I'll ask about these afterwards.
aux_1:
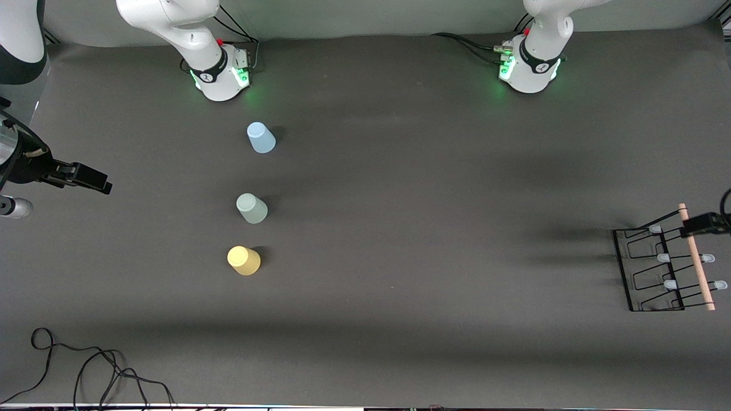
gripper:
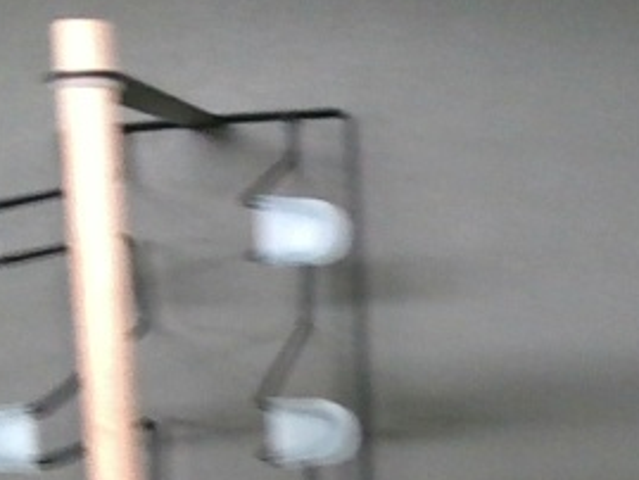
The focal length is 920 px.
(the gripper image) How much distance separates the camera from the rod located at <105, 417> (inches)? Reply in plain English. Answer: Close to 10.4 inches.
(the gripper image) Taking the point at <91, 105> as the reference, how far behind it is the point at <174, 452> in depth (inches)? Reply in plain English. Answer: It's 7.1 inches deeper.
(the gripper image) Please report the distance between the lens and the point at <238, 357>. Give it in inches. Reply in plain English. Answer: About 17.3 inches.
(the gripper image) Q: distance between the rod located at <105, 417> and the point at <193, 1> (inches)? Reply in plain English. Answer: It's about 9.2 inches.
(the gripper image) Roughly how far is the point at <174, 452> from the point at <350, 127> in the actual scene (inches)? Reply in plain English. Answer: Around 6.9 inches.
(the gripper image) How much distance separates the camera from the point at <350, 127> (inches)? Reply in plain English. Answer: Roughly 17.0 inches from the viewpoint.
